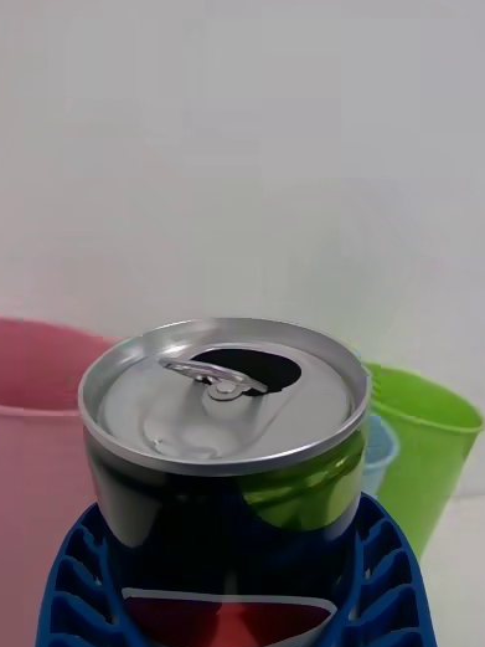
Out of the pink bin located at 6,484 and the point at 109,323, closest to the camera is the pink bin located at 6,484.
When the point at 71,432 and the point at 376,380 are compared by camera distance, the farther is the point at 376,380.
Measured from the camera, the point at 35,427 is 27 cm away.
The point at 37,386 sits 41 cm from the camera.
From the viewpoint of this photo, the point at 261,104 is 44 cm away.
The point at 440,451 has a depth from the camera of 43 cm.
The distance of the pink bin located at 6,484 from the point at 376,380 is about 41 cm.
